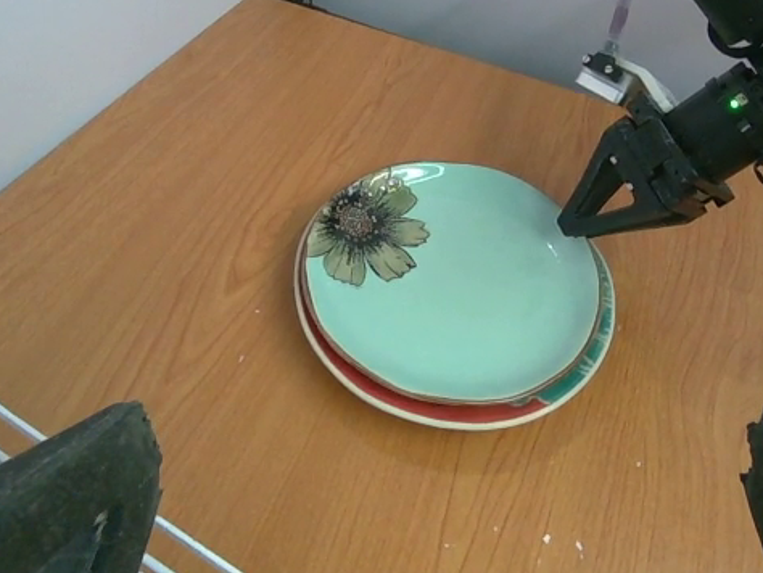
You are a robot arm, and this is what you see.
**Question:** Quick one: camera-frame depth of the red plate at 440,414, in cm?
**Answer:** Roughly 35.2 cm

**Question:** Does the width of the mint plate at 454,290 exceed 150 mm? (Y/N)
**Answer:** Y

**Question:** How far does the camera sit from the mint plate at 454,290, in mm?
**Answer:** Roughly 427 mm

